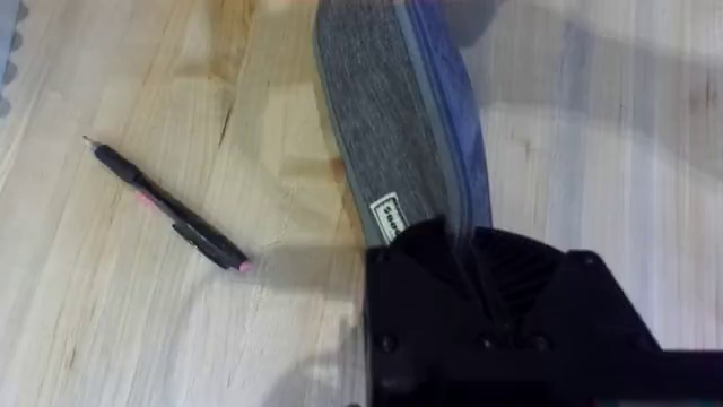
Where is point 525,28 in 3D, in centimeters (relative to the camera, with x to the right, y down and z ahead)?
(12.5, -13.4, 30.8)

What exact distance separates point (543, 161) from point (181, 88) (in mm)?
261

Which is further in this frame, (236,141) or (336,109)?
(236,141)

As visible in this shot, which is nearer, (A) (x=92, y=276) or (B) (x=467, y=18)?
(A) (x=92, y=276)

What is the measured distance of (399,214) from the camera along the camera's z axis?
0.724 feet

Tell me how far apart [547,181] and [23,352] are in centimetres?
35.4

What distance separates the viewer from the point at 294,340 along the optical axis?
0.842 feet

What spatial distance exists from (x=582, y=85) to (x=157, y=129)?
1.000ft

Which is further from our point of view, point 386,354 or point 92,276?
point 92,276

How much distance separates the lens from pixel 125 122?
0.949 ft

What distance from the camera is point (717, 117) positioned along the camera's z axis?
293 mm

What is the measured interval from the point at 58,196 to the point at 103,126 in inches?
2.20

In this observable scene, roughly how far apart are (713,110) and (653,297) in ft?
0.48

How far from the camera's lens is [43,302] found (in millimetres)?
262

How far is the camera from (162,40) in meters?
0.30

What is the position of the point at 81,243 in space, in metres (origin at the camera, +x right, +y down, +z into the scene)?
(-0.181, 0.023, 0.270)

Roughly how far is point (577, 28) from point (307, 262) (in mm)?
264

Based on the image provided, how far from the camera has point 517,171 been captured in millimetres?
283

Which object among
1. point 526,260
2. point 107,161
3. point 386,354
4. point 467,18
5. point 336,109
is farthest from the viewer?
point 467,18

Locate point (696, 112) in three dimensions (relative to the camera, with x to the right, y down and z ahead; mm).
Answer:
(241, -68, 294)

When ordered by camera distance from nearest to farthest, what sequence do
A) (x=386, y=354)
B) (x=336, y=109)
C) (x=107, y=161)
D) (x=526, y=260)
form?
(x=386, y=354)
(x=526, y=260)
(x=336, y=109)
(x=107, y=161)

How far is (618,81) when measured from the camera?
0.30 metres

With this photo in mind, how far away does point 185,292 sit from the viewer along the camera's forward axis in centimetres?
26.3
